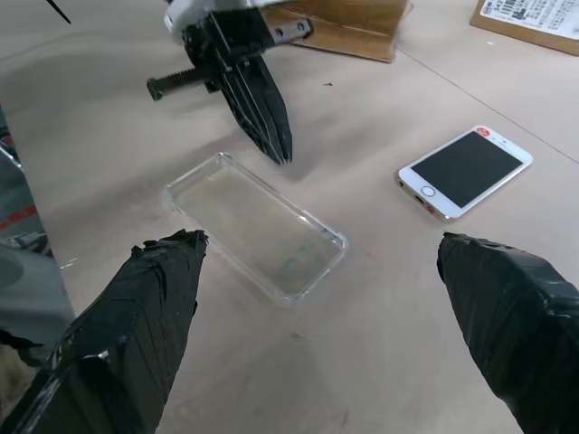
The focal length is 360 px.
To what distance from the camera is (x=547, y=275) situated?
0.067 metres

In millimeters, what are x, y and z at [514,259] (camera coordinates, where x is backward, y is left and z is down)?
(-73, -47, 9)

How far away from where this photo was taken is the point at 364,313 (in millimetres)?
202

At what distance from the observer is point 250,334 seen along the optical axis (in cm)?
18.8

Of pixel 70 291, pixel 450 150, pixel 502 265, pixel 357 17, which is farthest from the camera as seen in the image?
pixel 357 17

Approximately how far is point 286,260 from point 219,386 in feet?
0.265

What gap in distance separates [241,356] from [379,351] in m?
0.072

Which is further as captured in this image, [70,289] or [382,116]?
[382,116]

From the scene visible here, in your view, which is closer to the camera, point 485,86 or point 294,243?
point 294,243

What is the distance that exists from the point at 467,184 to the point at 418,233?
0.061m

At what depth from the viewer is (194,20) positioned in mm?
215

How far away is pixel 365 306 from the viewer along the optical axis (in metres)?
0.205

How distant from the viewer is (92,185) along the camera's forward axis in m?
0.246

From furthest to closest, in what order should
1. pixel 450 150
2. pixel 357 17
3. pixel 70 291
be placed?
pixel 357 17 > pixel 450 150 > pixel 70 291

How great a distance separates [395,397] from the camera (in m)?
0.174

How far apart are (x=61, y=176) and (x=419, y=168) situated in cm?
26.1

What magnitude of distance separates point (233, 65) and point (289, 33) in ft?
0.141

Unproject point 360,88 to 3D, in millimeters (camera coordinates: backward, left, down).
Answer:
(-338, -71, -122)

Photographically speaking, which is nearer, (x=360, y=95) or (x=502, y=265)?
(x=502, y=265)

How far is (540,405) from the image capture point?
6.2 cm

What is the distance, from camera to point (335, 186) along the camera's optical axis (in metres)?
0.259

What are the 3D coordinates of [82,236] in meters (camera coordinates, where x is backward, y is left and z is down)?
(-0.222, 0.127, 0.013)

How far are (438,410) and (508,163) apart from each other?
7.96 inches
